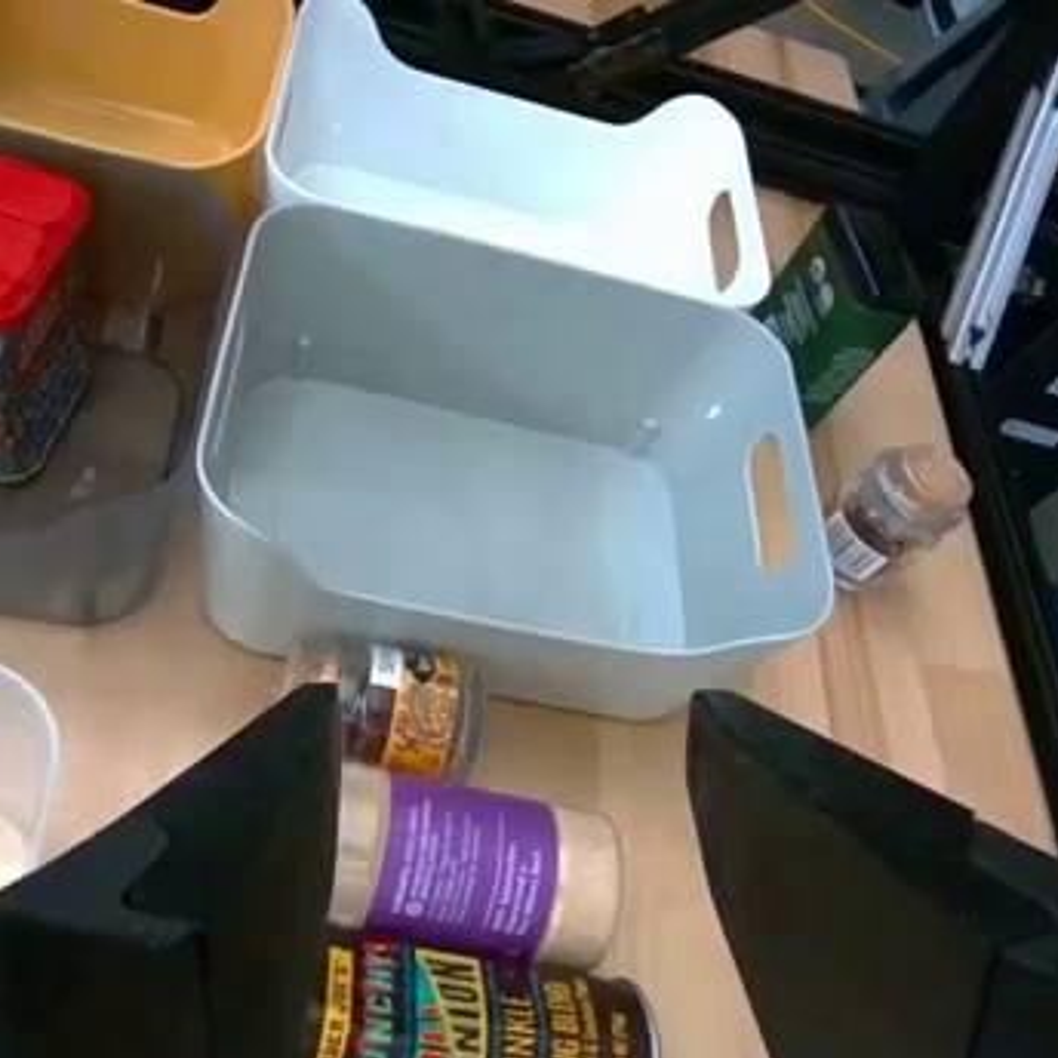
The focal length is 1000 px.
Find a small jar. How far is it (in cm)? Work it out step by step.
Pixel: (899, 509)
Endpoints: (858, 474), (923, 552)
Size in the image = √((923 − 858)² + (552 − 474)²) = 102 px
Actual size ≈ 3.8 cm
Depth = focal length × actual size ÷ size in the image = 1000 × 3.8 ÷ 102 = 37.3 cm
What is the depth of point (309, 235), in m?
0.334
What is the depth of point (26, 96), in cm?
44.1
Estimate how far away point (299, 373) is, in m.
0.388
